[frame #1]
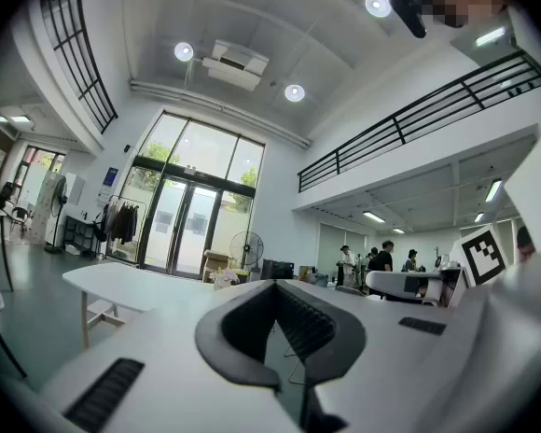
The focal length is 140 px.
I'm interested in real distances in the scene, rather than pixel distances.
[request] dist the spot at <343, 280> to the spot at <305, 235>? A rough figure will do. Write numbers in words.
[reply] Two hundred eleven centimetres
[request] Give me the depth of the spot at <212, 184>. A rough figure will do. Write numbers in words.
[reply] Three hundred sixty-five centimetres
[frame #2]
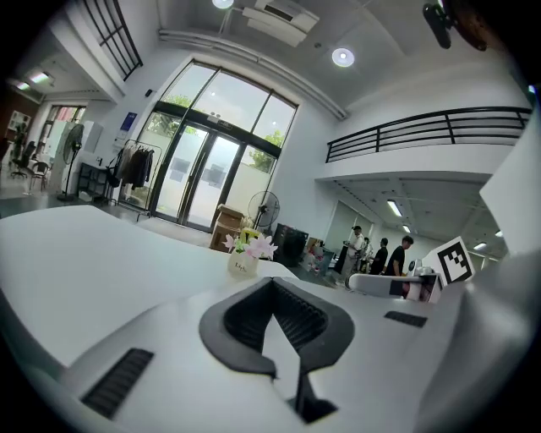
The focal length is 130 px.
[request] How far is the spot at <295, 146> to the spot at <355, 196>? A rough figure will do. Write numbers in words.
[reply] Two hundred ninety-one centimetres
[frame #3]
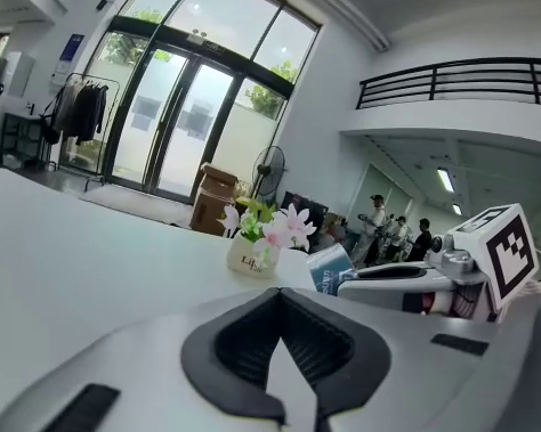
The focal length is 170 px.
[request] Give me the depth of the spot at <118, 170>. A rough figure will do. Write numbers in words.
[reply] Two hundred twenty-seven centimetres
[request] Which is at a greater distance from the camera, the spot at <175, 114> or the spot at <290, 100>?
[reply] The spot at <290, 100>
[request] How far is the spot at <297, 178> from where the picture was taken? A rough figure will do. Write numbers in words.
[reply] Three hundred thirteen centimetres
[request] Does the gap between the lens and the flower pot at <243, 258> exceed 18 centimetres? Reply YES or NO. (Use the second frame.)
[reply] YES
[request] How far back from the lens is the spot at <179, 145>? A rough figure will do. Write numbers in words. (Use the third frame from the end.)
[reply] Three hundred forty centimetres
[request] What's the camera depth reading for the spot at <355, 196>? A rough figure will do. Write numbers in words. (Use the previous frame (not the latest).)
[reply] Four hundred twenty-four centimetres
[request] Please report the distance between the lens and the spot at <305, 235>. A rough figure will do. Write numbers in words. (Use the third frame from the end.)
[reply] Four hundred thirty-four centimetres
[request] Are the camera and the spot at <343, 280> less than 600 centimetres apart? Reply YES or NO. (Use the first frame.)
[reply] YES
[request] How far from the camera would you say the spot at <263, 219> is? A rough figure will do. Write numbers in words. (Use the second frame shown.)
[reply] Three hundred fourteen centimetres
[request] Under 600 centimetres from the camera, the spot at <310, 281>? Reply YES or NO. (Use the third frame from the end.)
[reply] YES
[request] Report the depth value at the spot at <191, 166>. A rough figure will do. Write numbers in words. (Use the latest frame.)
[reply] Two hundred seventy centimetres
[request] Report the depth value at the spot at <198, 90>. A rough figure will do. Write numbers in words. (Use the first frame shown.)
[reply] Three hundred twenty-nine centimetres
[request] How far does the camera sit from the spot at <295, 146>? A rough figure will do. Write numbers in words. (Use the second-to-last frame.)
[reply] Three hundred sixteen centimetres
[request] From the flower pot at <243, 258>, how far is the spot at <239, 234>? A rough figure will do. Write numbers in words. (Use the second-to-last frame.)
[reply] Two hundred five centimetres
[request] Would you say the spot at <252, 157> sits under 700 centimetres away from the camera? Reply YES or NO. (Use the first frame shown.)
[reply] YES
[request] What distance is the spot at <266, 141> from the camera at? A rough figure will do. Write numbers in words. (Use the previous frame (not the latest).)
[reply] Three hundred nine centimetres
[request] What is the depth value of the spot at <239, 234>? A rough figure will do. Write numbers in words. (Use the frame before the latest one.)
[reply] Two hundred forty centimetres
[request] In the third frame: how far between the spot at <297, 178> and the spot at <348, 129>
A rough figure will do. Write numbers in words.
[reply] One hundred forty-two centimetres
